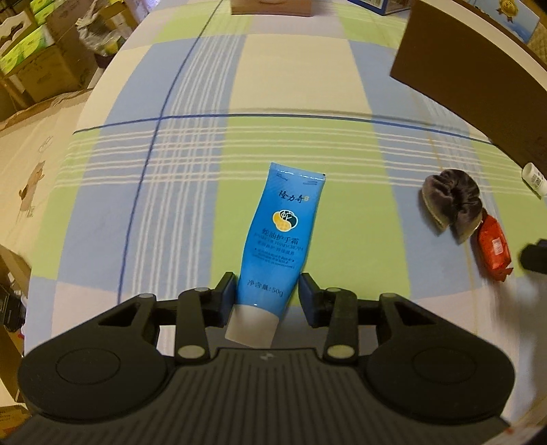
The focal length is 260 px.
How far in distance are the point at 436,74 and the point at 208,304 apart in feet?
1.07

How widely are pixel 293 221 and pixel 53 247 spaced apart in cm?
22.3

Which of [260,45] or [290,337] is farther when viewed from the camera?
[260,45]

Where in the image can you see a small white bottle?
[533, 178]

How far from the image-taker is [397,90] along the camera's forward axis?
0.830 ft

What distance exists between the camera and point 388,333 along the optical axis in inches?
2.70

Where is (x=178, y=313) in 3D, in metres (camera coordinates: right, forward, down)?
(-0.031, 0.081, 0.033)

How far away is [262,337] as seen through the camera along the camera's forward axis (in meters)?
0.14

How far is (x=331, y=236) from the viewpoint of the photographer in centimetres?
18.6

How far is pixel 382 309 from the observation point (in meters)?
0.09

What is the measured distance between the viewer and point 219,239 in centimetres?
18.5

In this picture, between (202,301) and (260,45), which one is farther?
(260,45)

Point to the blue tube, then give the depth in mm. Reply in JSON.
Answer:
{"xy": [279, 236], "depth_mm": 163}

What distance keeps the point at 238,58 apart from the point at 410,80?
217mm

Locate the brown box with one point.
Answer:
(479,79)

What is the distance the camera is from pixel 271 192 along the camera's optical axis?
0.18m

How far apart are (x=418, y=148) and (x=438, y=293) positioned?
0.14 metres

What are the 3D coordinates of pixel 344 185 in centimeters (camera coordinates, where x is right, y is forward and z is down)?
(6.4, 20.3, -2.6)

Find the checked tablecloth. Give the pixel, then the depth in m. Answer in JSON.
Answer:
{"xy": [205, 192], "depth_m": 0.201}

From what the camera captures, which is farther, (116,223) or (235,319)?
(116,223)

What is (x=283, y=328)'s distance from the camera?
15.6cm

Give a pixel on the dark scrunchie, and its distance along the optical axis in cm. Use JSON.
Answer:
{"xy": [451, 202], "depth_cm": 16.5}
